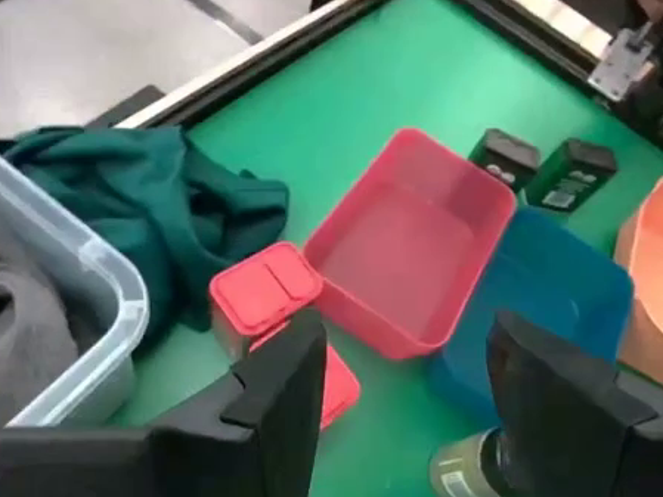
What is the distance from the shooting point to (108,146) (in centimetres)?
37.1

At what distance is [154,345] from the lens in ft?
1.200

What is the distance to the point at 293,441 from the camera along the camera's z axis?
0.075 m

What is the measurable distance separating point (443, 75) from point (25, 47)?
1.535 m

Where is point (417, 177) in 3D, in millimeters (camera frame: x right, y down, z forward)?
(86, -71, 474)

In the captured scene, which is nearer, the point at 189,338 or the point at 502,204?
the point at 189,338

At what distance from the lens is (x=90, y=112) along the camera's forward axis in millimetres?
1501

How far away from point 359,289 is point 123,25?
1.702m

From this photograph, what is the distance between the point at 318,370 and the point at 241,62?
0.472 metres

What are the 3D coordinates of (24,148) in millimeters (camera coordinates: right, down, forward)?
(-223, -73, 359)

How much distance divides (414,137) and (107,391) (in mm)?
321

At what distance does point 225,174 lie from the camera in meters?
0.412

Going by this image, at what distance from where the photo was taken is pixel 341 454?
35.4cm

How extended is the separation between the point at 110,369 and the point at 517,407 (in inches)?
7.34

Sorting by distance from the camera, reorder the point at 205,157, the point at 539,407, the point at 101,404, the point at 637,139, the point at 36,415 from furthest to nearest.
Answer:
1. the point at 637,139
2. the point at 205,157
3. the point at 101,404
4. the point at 36,415
5. the point at 539,407

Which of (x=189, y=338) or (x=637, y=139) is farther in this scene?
(x=637, y=139)

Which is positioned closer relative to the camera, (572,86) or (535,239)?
(535,239)

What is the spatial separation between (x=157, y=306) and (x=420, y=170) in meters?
0.271

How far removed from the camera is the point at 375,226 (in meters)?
0.459

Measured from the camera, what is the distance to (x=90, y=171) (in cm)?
37.5

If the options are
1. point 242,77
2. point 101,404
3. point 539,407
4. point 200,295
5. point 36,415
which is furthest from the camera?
point 242,77

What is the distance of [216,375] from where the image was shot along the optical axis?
36.6 cm

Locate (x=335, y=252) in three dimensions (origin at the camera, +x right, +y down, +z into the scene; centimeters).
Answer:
(0.5, 0.4, 43.4)
